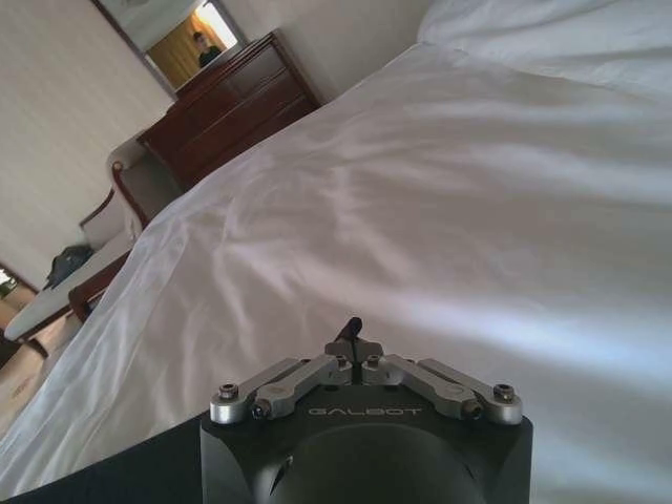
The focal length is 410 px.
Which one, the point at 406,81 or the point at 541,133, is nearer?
the point at 541,133

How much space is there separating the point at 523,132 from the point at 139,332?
63.5cm

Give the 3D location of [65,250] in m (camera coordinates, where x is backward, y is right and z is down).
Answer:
(-3.514, -2.294, -0.048)

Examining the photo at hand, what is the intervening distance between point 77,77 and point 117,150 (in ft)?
2.834

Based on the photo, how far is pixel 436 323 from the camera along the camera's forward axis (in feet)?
1.074

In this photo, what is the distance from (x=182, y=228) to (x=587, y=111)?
0.895 m

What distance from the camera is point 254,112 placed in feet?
8.853

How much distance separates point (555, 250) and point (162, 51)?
325.6 cm

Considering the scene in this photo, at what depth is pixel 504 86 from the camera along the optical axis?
575 mm

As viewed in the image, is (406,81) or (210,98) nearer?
(406,81)

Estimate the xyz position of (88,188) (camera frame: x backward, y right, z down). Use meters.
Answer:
(-3.402, -2.027, -0.564)

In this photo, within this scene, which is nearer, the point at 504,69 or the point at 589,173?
the point at 589,173

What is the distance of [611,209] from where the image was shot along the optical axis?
12.08 inches

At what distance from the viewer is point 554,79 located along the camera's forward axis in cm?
50.4

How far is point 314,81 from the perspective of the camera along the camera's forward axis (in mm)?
3040

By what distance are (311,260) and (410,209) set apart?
0.133 m

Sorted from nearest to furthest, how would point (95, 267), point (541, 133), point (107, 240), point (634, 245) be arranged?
1. point (634, 245)
2. point (541, 133)
3. point (95, 267)
4. point (107, 240)

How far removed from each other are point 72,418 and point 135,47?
296.7 centimetres

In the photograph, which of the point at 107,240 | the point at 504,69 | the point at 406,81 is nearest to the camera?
the point at 504,69

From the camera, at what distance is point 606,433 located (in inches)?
8.41

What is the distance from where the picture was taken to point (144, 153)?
2.798 m

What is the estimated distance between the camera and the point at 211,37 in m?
2.854

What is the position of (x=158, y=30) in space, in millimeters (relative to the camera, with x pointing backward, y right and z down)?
(-2812, -1199, -1557)
